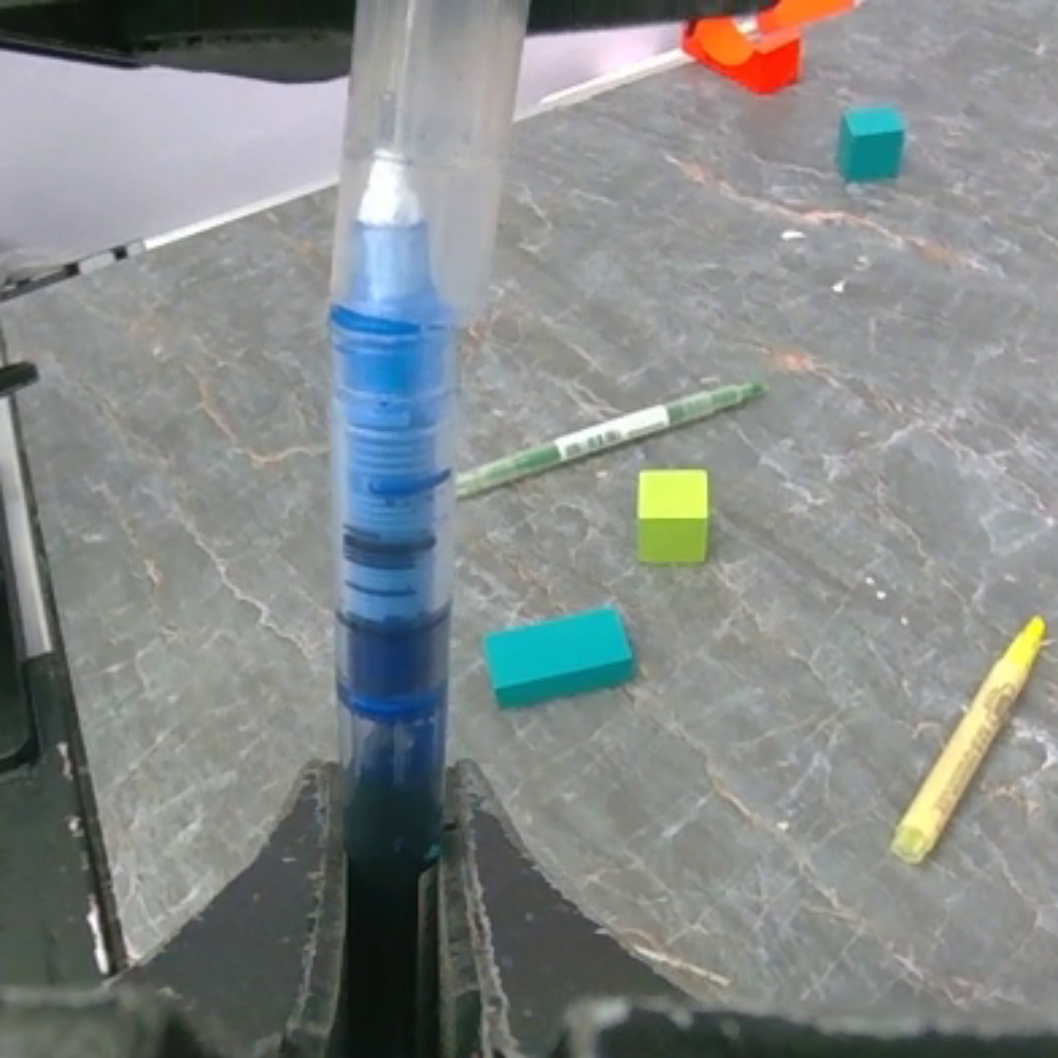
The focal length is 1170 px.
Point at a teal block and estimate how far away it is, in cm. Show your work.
Location: (557, 659)
Edge pixels: (489, 674), (628, 642)
Span in pixels = sqrt((628 - 489)**2 + (674 - 642)**2) = 143 px
Real span ~ 5.0 cm
Depth = focal length * real span / span in pixels = 1170 * 5.0 / 143 = 40.9 cm
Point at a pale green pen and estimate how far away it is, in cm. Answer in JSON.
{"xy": [667, 416], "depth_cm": 48.5}
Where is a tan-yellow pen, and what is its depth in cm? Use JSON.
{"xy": [921, 821], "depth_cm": 35.2}
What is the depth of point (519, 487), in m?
0.48
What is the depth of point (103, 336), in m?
0.60
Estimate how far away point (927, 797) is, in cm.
35.7
